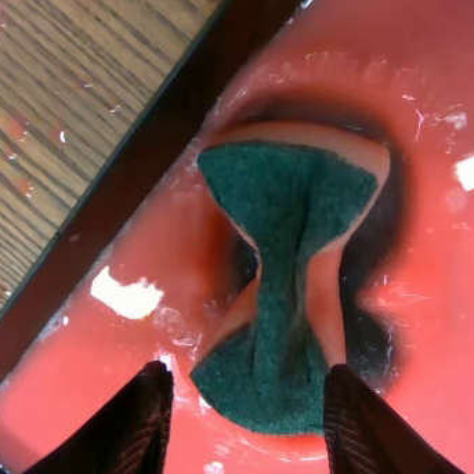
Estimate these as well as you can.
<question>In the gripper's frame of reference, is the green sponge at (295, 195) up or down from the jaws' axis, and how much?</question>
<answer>up by 28 millimetres</answer>
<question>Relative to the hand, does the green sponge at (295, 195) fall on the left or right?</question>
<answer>right</answer>
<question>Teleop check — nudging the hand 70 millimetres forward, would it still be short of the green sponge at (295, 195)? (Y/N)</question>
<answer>N</answer>
